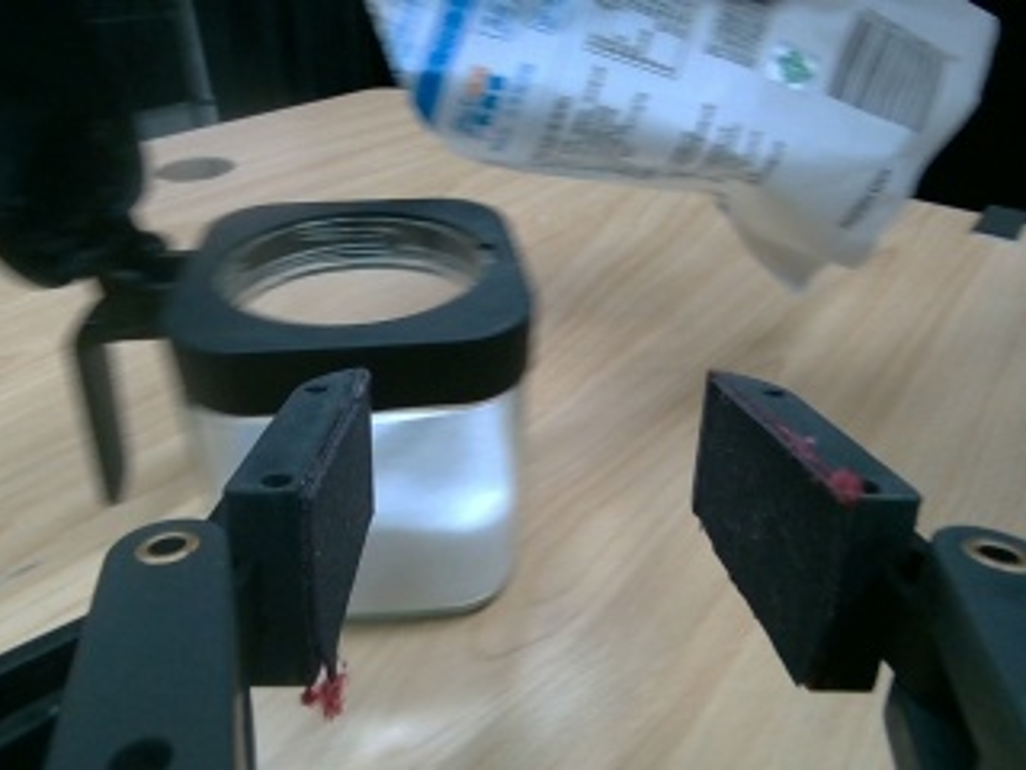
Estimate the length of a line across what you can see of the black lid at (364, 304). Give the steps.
Physical span ≈ 6.9 cm
Endpoints: (167, 310), (529, 300)
Span in the image = √((529 - 167)² + (310 - 300)²) = 362 px
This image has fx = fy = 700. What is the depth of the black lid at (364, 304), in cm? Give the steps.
Depth = focal length × physical span / span in the image = 700 × 6.9 / 362 = 13.3 cm
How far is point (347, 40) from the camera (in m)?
1.895
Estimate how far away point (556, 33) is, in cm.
19.1
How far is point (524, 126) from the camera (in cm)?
19.6
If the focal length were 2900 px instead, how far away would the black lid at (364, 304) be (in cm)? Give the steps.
Depth = focal length × physical span / span in the image = 2900 × 6.9 / 362 = 55.3 cm
